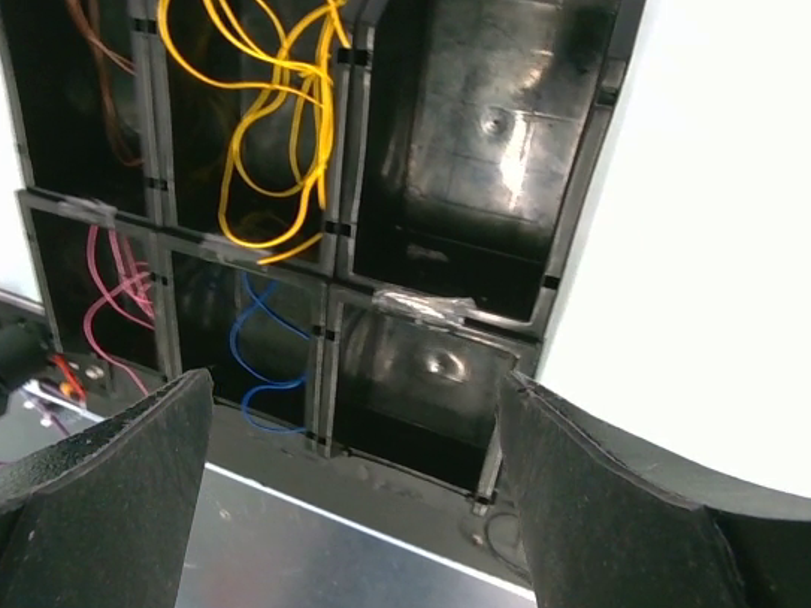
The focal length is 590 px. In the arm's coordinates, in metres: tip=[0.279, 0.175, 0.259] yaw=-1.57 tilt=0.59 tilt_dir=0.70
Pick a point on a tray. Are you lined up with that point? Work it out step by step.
Tray: at (471, 175)
Where the gripper would land: (519, 177)
Offset right in the image: about -0.029 m
Offset up in the image: about -0.001 m
Image right, in the arm's axes = (cos(yaw), sin(yaw)) = (cos(-1.57), sin(-1.57)) = (0.001, -1.000)
Image up, in the arm's axes = (-sin(yaw), cos(yaw)) = (1.000, 0.001)
Move = offset right * image right + offset up * image up = -0.029 * (0.001, -1.000) + (-0.001) * (1.000, 0.001) = (-0.001, 0.029) m
Goal = tip + move = (0.279, 0.175) + (-0.001, 0.029) = (0.278, 0.204) m
Length of the move = sqrt((-0.001)^2 + 0.029^2) = 0.029 m
Lined up (within 0.02 m)? 0.029 >= 0.02, so no
